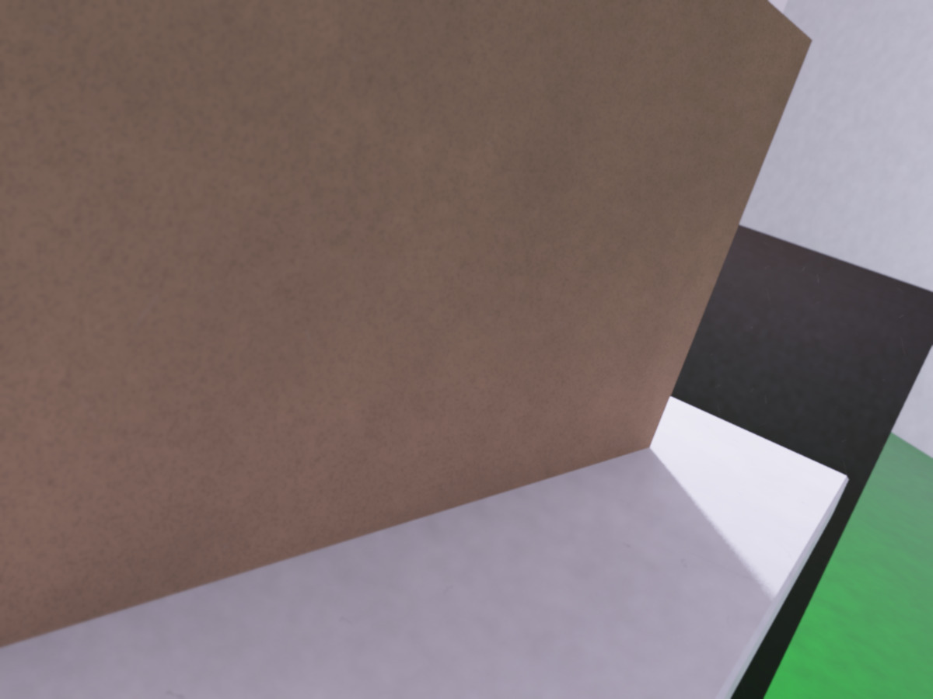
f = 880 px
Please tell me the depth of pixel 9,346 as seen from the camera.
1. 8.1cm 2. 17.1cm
2
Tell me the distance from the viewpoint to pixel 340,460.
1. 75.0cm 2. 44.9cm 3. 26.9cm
3
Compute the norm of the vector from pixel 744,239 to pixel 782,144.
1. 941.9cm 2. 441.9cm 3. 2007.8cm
2
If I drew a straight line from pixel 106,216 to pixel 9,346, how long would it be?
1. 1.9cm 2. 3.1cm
2
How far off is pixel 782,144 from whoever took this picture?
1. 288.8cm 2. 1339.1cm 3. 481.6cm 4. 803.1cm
3
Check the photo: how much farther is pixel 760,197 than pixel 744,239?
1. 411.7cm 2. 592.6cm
1
